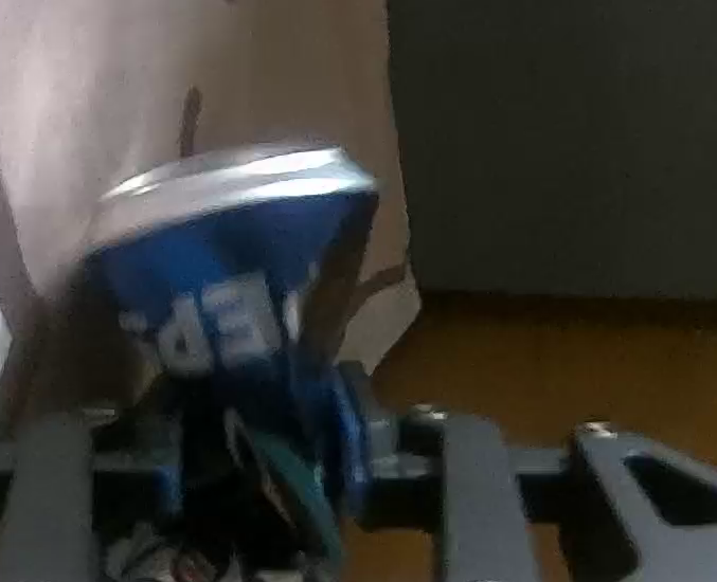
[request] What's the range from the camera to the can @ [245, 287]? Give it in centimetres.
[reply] Maybe 11 centimetres.
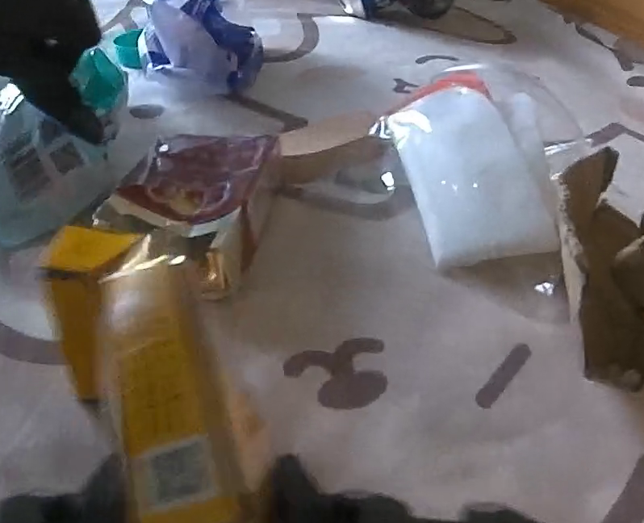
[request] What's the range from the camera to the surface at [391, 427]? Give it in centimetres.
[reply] Maybe 18 centimetres.
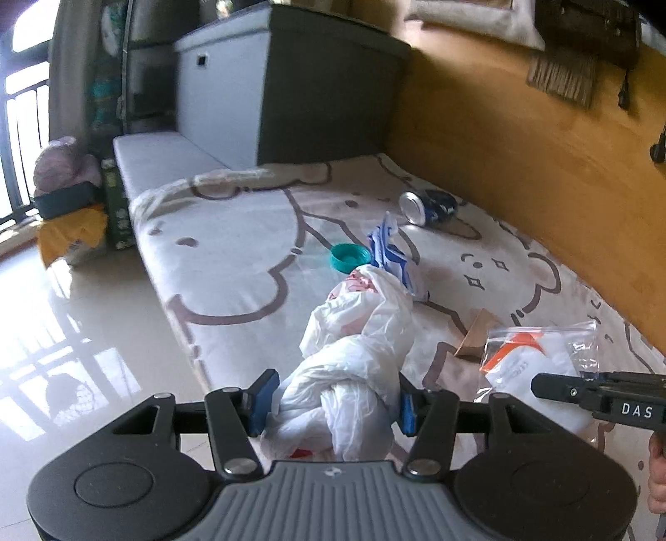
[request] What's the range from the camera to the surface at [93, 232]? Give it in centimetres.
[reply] Maybe 100 centimetres.
